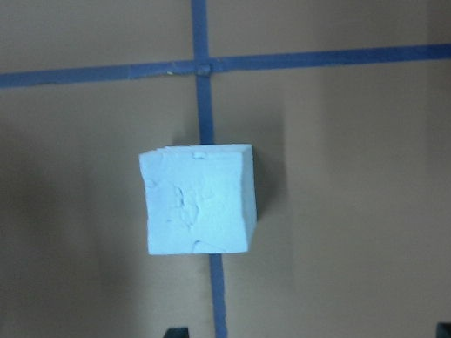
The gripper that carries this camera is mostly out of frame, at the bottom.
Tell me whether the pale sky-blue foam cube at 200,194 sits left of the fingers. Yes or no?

Yes.

